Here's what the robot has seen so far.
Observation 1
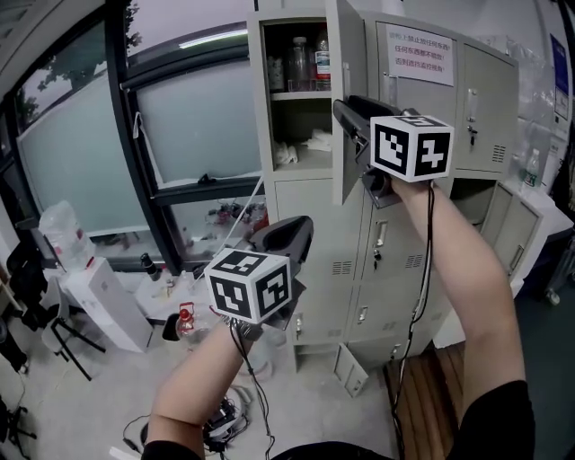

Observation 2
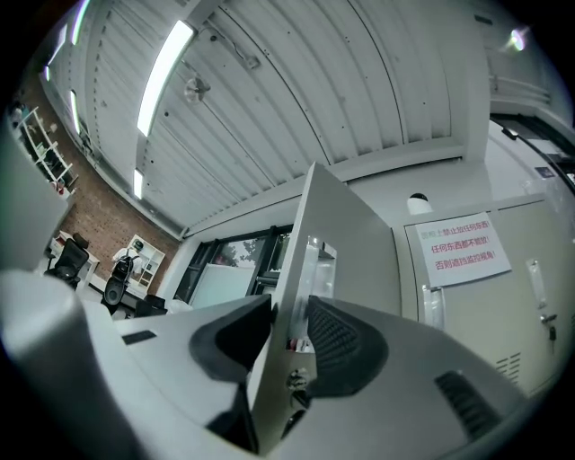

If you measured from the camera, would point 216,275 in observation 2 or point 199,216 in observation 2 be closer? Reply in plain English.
Between point 216,275 in observation 2 and point 199,216 in observation 2, the one that comes first in depth is point 216,275 in observation 2.
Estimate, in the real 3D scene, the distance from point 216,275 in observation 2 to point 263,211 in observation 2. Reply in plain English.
The straight-line distance between point 216,275 in observation 2 and point 263,211 in observation 2 is 1.44 m.
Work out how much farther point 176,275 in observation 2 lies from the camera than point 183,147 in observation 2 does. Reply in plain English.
Behind point 183,147 in observation 2, at a greater camera distance, sits point 176,275 in observation 2, by 1.30 m.
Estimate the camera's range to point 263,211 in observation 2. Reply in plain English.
The estimated depth of point 263,211 in observation 2 from the camera is 1.73 m.
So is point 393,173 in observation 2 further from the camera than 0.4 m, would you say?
yes
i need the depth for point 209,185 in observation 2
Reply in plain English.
The camera's distance to point 209,185 in observation 2 comes out to 1.91 m.
